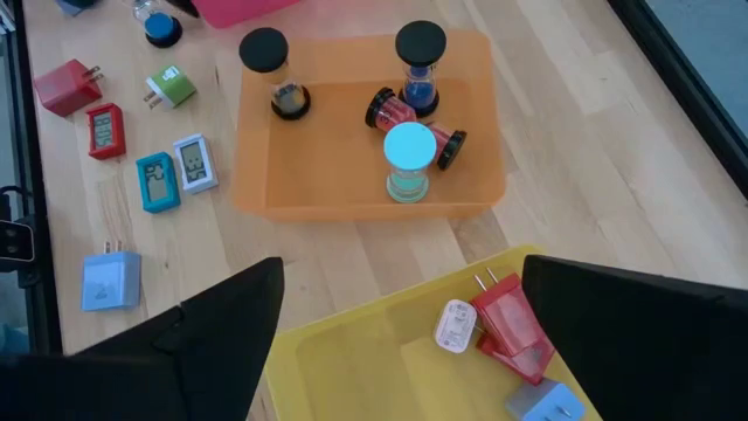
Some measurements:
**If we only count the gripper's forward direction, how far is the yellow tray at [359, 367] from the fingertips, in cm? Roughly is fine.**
Measured along the approach axis, the fingertips are short of the yellow tray at [359, 367] by 19 centimetres.

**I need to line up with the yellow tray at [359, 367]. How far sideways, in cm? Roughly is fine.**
The arm's lateral step to align the jaws with the yellow tray at [359, 367] is 2 centimetres to the left.

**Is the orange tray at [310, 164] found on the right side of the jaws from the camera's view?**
no

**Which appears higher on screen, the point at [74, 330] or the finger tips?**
In the shot, the finger tips appear higher than the point at [74, 330].

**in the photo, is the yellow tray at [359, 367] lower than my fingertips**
Yes.

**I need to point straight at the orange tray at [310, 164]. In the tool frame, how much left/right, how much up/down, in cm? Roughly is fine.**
To line the gripper up with the orange tray at [310, 164] in its own frame, it should move 8 centimetres to the left and 5 centimetres down.

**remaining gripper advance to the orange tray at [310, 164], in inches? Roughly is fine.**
The remaining forward travel before the fingers are even with the orange tray at [310, 164] is 13 inches.

